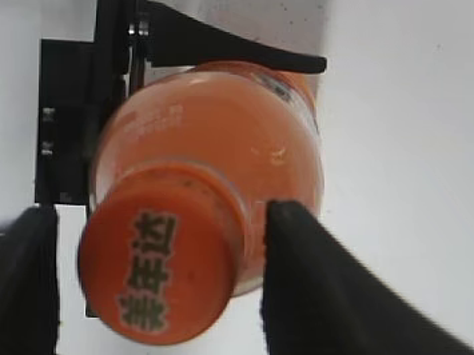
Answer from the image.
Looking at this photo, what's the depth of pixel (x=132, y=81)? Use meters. approximately 0.239 m
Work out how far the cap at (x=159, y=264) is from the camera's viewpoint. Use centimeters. approximately 10.9 cm
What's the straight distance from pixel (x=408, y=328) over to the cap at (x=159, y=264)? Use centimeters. approximately 4.2 cm
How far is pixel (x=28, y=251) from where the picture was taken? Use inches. approximately 3.8 in
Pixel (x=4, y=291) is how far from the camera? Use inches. approximately 3.4 in
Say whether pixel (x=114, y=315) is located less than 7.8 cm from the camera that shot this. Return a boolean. false
